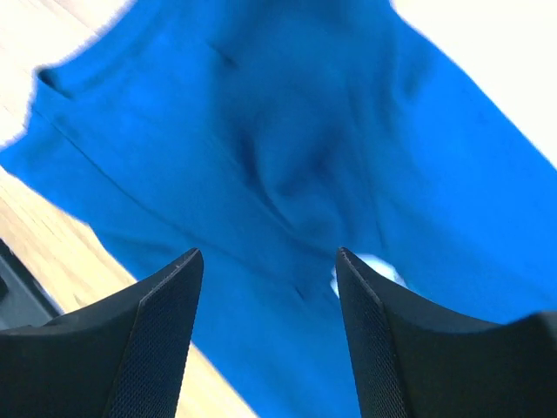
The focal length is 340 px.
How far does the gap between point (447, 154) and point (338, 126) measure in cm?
6.2

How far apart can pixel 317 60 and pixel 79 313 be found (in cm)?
17.6

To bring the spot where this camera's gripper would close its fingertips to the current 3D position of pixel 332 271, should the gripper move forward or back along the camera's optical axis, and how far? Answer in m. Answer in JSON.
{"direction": "forward", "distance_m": 0.056}

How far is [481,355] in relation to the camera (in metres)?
0.046

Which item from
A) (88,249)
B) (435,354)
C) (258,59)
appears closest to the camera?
(435,354)

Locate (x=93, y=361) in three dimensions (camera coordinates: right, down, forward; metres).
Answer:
(-0.035, 0.028, 0.063)

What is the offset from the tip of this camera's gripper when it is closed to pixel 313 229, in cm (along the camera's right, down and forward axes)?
(2.6, -0.8, 5.8)

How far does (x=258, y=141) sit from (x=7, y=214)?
0.215 metres

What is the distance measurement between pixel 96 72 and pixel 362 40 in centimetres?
17.9

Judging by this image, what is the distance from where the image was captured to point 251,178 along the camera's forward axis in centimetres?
21.4

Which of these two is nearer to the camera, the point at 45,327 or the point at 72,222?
the point at 45,327

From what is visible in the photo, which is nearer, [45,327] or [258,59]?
[45,327]

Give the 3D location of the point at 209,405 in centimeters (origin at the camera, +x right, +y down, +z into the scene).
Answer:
(-5.0, 13.5, 23.6)

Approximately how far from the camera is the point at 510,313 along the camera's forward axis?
18.5 cm

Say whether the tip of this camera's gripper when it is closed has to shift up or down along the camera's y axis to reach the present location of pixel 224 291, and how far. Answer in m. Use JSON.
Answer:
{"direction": "down", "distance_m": 0.033}

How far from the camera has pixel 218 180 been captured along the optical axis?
0.219m

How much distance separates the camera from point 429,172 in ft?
0.621

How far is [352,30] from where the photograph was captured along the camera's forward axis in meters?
0.193

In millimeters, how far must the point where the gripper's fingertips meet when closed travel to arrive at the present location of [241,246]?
71

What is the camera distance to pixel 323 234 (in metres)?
0.205

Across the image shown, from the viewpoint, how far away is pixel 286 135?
0.678ft

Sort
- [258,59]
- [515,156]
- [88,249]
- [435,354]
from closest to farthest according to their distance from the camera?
[435,354] → [515,156] → [258,59] → [88,249]

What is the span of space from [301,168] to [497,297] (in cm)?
13.1

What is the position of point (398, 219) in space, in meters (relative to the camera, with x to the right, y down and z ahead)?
(0.067, 0.005, 0.195)

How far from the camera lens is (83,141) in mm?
233

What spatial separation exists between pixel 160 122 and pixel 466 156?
187mm

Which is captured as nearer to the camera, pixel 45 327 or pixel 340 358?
pixel 45 327
